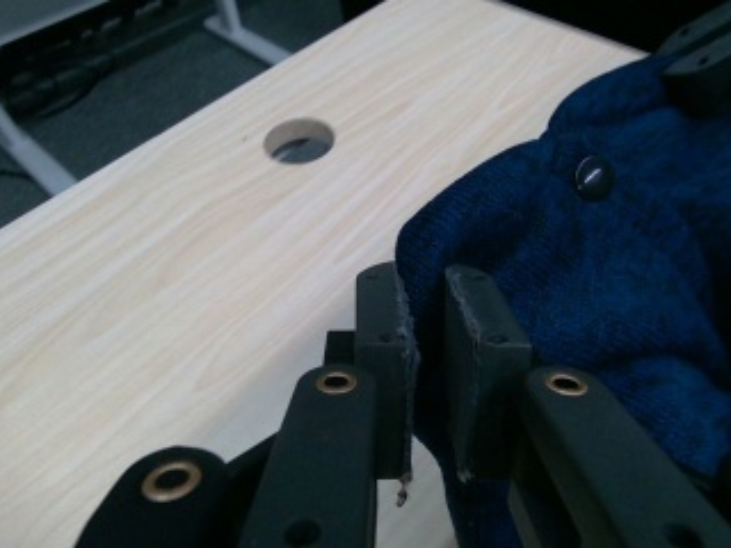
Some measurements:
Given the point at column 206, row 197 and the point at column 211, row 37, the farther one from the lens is the point at column 211, row 37.
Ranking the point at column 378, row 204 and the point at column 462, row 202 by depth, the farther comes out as the point at column 378, row 204.
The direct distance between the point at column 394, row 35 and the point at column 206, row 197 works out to 22 centimetres.
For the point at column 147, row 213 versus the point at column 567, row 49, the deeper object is the point at column 567, row 49.
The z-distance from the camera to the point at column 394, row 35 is 42 centimetres.
